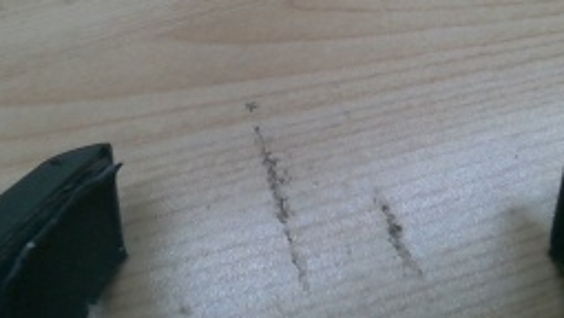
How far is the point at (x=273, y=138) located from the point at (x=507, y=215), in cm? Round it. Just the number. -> 5
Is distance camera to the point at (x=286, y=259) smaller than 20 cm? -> Yes
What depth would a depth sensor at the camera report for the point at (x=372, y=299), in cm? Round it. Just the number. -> 10
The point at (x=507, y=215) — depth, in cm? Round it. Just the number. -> 10
